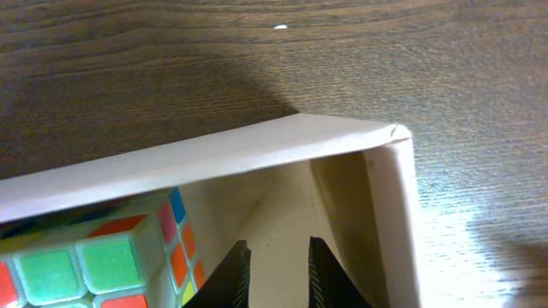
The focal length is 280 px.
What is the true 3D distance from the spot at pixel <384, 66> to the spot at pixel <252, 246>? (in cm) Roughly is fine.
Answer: 12cm or so.
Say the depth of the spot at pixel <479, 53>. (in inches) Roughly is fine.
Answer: Looks like 5in.
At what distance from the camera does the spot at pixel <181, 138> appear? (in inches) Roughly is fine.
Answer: Depth: 5in.
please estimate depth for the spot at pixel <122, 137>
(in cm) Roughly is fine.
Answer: Around 14cm.
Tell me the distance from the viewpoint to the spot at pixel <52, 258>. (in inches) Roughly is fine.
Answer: Approximately 3in.
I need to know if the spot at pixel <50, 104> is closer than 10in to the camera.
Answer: Yes.
